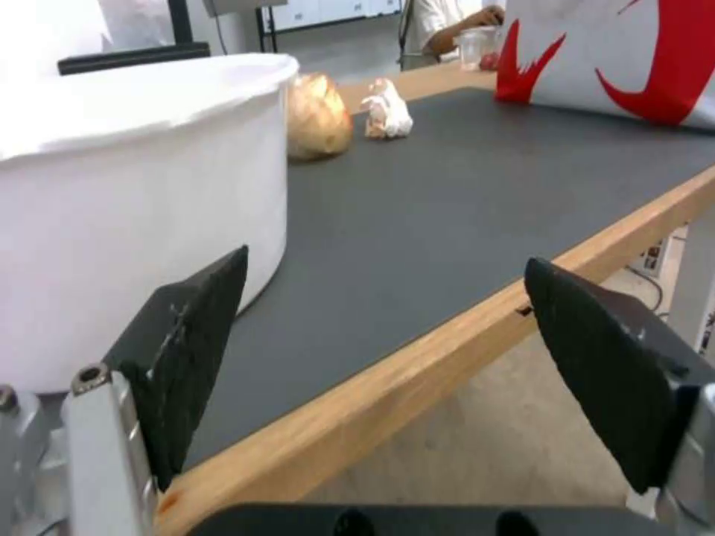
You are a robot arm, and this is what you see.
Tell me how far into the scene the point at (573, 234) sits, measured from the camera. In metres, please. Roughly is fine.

about 0.25 m

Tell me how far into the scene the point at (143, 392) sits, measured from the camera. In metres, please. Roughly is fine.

about 0.07 m

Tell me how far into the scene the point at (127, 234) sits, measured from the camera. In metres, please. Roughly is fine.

about 0.14 m

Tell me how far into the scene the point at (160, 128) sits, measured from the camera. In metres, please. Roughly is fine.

about 0.13 m

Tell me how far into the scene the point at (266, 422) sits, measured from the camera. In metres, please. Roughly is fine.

about 0.15 m

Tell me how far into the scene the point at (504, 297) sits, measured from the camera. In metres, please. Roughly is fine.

about 0.20 m

